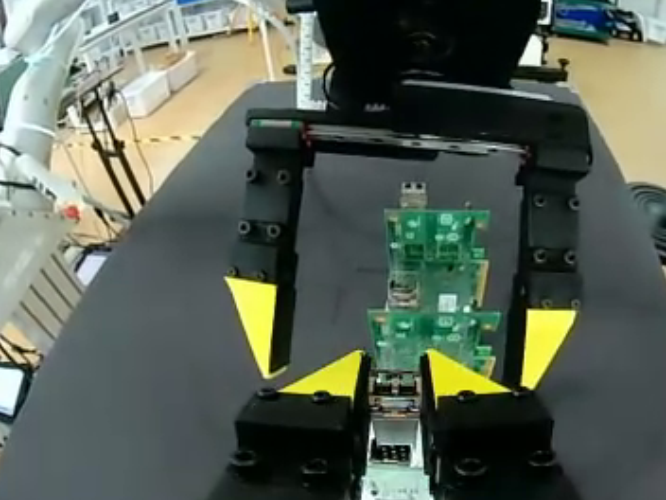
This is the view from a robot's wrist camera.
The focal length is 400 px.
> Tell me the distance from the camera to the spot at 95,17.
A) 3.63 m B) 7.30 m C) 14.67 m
A
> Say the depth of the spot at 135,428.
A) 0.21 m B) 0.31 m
B
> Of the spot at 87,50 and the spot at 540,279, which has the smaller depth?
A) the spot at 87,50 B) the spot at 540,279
B
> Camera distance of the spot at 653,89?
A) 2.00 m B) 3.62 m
A
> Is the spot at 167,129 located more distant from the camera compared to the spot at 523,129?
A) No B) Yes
B
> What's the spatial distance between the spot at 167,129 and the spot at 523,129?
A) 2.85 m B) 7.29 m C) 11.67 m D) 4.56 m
A
